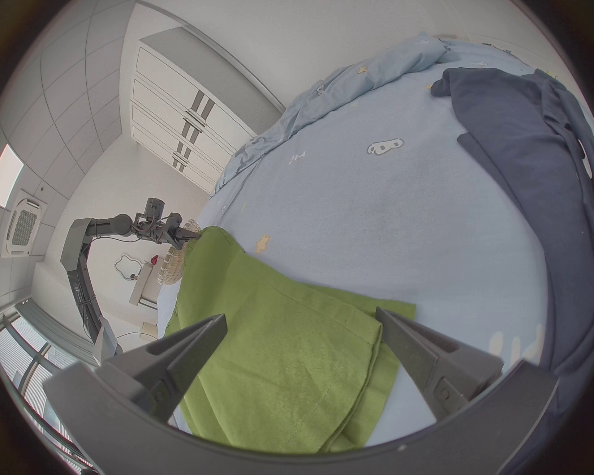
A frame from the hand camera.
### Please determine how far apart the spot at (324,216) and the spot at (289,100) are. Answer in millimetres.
Approx. 1661 mm

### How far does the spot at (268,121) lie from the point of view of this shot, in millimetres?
Approx. 1269 mm

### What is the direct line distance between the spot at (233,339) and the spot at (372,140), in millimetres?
Approx. 328 mm

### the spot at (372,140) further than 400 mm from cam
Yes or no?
No

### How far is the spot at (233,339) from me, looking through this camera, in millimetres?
Approx. 155 mm

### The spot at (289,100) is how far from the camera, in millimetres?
Approx. 1243 mm

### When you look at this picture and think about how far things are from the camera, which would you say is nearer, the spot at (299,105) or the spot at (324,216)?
The spot at (324,216)

